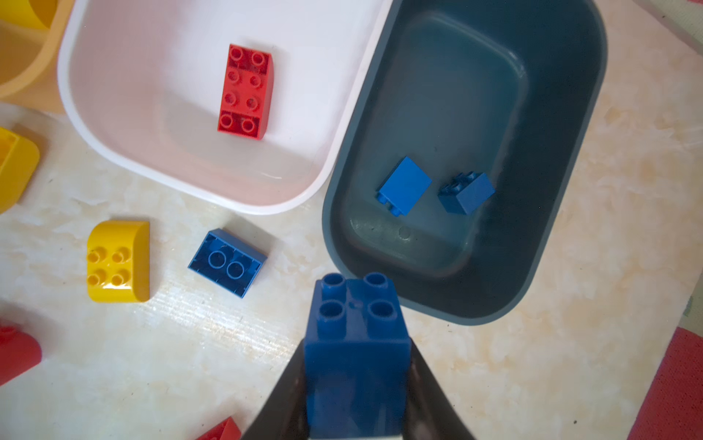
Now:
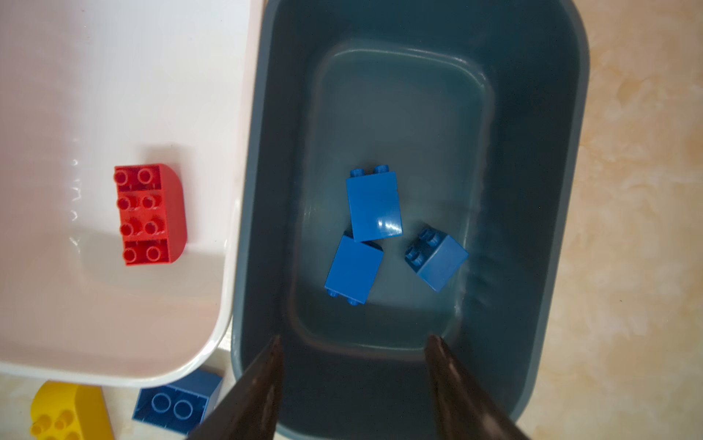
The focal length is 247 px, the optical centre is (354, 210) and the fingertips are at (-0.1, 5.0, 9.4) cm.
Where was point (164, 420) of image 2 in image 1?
[216, 275]
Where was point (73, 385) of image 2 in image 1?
[133, 227]
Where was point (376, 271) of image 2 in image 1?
[422, 193]
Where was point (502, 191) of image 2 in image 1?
[523, 155]
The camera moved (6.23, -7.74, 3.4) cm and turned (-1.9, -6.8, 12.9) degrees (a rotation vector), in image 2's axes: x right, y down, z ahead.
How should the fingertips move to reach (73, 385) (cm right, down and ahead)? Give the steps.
In image 1: (133, 227)
Lens distortion: small, but non-square pixels can throw off triangulation
Estimated depth ≈ 18.1 cm
Right of the camera ≈ -20.7 cm
Down from the camera ≈ 12.0 cm
From the fingertips = (right, down, depth) - fingertips = (-20.7, 12.0, 18.1) - (-0.1, 5.0, 9.4) = (-20.6, 7.0, 8.7) cm
Between the fingers? no
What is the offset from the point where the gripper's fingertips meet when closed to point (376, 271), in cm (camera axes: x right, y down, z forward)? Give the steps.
In image 1: (422, 193)
Lens distortion: small
Without the rotation = (422, 193) rotated by (1.9, 6.8, -12.9) degrees = (448, 165)
Parallax in y = 165 - 271 = -106 px
Pixels from centre = 165 - 210 = -45 px
Depth = (focal length · move down - pixels from centre · move ahead) / parallax = (247 · (-7.74) - (-45) · 3.4) / (-106) = (-1911.78 - (-153)) / (-106) = -1758.78 / (-106) = 16.6 cm
Right of the camera ≈ 1.5 cm
Down from the camera ≈ 3.9 cm
From the fingertips = (right, down, depth) - fingertips = (1.5, 3.9, 16.6) - (-0.1, 5.0, 9.4) = (1.6, -1.1, 7.2) cm
Between the fingers? no
